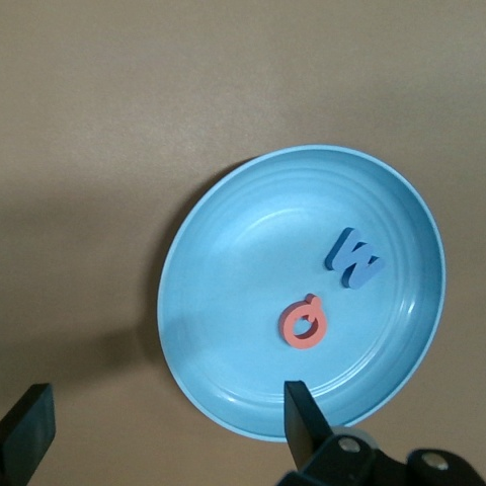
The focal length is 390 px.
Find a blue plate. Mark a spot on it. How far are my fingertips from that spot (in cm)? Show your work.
Where the fingertips would meet: pixel (169, 387), depth: about 16.4 cm
Blue plate: pixel (254, 305), depth: about 26.8 cm
Ahead = object depth - fingertip depth = 26.8 - 16.4 = 10.4 cm
Right of the fingertips: about 5.1 cm
Down from the fingertips: about -1.8 cm
Straight-line distance = sqrt(ahead^2 + right^2 + down^2) = sqrt(10.4^2 + 5.1^2 + (-1.8)^2) = 11.7 cm
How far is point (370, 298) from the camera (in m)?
0.283
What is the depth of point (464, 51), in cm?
26.9
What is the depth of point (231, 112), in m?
0.247
